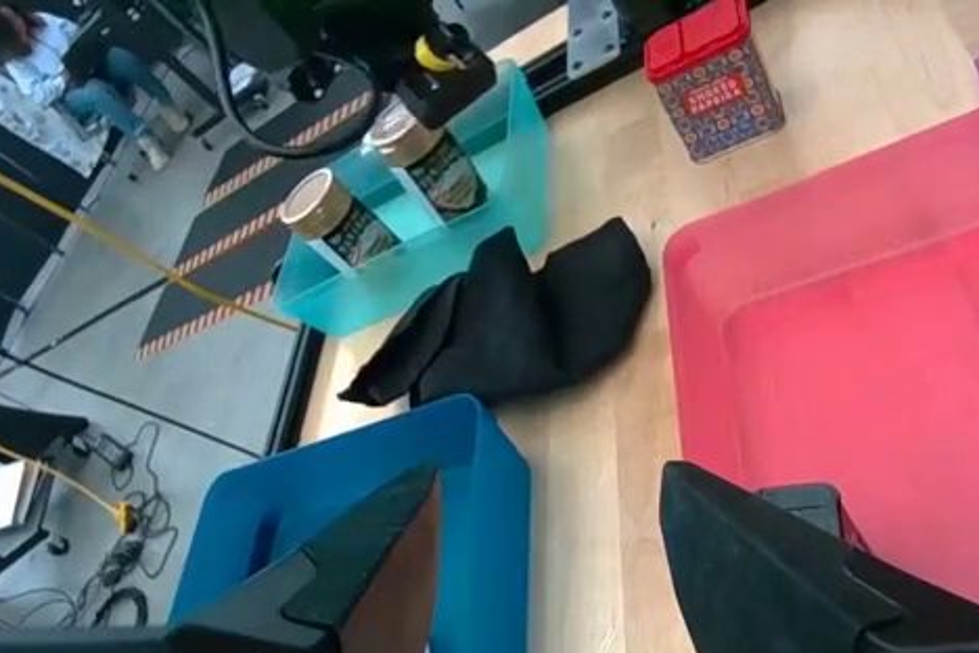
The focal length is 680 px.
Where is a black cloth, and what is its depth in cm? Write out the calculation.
Pixel: (513, 314)
Edge pixels: (485, 241), (501, 402)
Size in pixels = √((501 - 485)² + (402 - 241)²) = 162 px
Physical size ≈ 11.0 cm
Distance = focal length × physical size / size in pixels = 680 × 11.0 / 162 = 46.2 cm
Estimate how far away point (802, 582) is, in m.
0.067
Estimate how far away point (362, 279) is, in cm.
55.6
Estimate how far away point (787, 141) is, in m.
0.440
